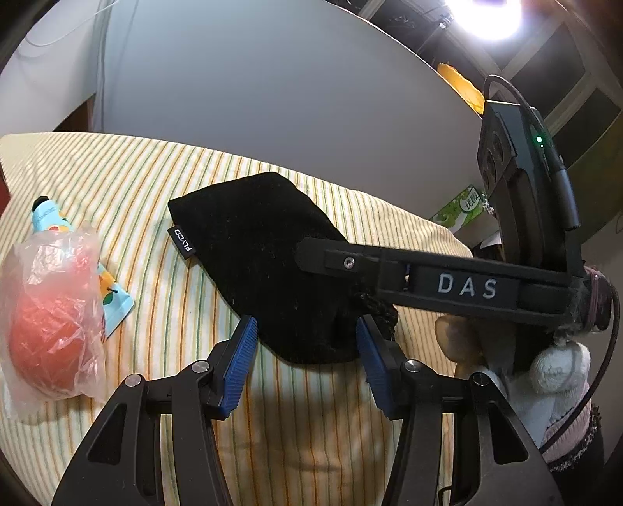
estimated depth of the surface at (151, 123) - 409 millimetres
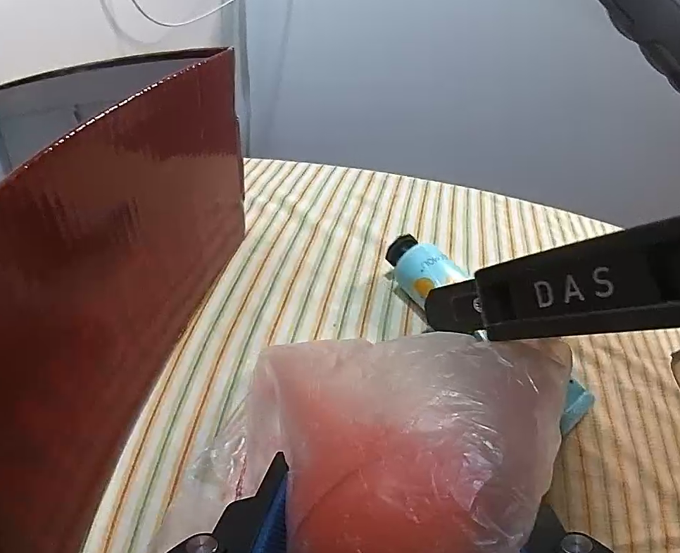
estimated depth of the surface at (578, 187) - 561 millimetres
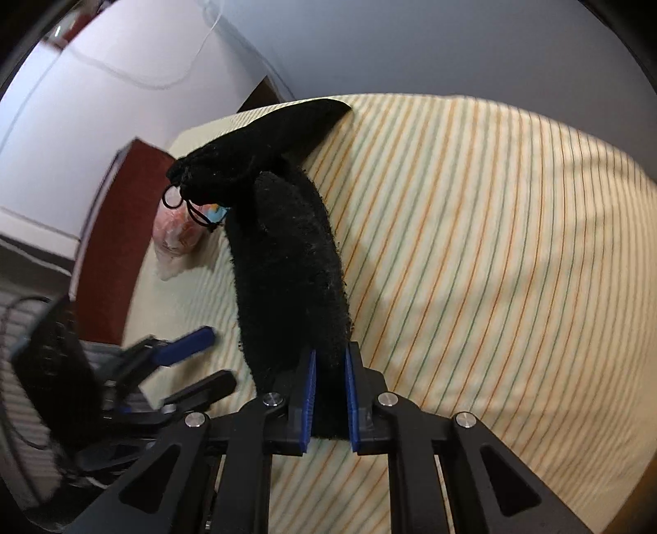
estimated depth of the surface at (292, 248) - 125 millimetres
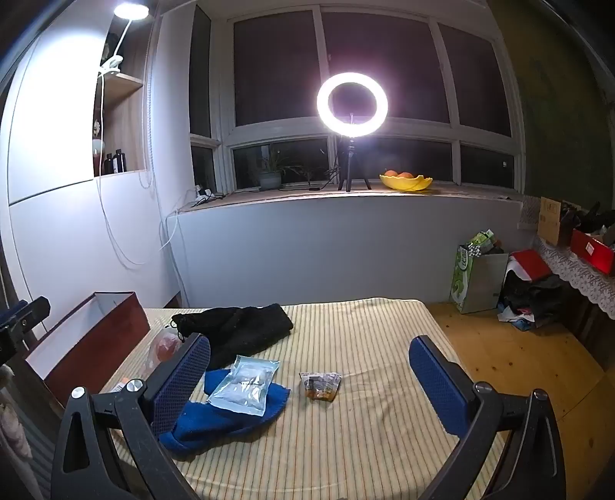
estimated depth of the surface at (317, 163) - 1378 millimetres
